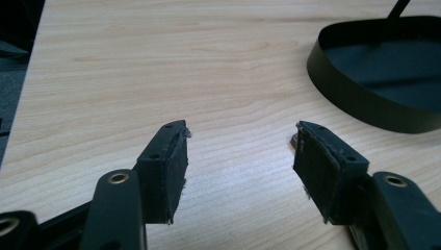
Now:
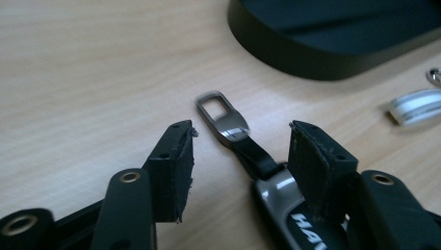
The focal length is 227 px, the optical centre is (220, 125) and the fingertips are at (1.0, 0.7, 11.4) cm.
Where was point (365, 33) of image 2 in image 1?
[434, 93]
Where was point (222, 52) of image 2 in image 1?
[306, 98]
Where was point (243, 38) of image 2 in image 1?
[323, 87]
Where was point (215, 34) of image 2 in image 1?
[299, 84]
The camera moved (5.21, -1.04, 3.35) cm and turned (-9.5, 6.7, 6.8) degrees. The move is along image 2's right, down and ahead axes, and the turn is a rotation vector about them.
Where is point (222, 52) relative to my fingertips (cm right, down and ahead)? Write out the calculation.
Same point in image 1: (306, 98)
Lens distortion: small
Without the rotation = (306, 98) rotated by (9.5, -6.7, -6.8) degrees = (273, 52)
Disparity in x = 273 - 222 = 51 px
Pixels from centre = 273 - 220 = 53 px
Depth = (focal length * move right - pixels from centre * move ahead) / disparity = (227 * 5.21 - 53 * 3.35) / 51 = (1182.67 - 177.55) / 51 = 1005.12 / 51 = 19.7 cm
Right of the camera = (x - centre x) * depth / focal length = (222 - 220) * 19.7 / 227 = 0.2 cm
Down from the camera = (y - centre y) * depth / focal length = (52 - 125) * 19.7 / 227 = -6.3 cm
From the fingertips = (right, down, depth) - fingertips = (0.2, -6.3, 19.7) - (1.0, 0.7, 11.4) = (-0.8, -7.0, 8.3) cm
If I closed now, would that point be between the fingertips? no
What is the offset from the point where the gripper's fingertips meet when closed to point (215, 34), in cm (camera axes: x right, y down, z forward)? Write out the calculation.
Same point in image 1: (299, 84)
Lens distortion: small
Without the rotation = (299, 84) rotated by (9.5, -6.7, -6.8) degrees = (266, 38)
Disparity in x = 266 - 215 = 51 px
Pixels from centre = 266 - 220 = 46 px
Depth = (focal length * move right - pixels from centre * move ahead) / disparity = (227 * 5.21 - 46 * 3.35) / 51 = (1182.67 - 154.1) / 51 = 1028.57 / 51 = 20.2 cm
Right of the camera = (x - centre x) * depth / focal length = (215 - 220) * 20.2 / 227 = -0.4 cm
Down from the camera = (y - centre y) * depth / focal length = (34 - 125) * 20.2 / 227 = -8.1 cm
From the fingertips = (right, down, depth) - fingertips = (-0.4, -8.1, 20.2) - (1.0, 0.7, 11.4) = (-1.4, -8.8, 8.8) cm
If I closed now, would that point be between the fingertips? no
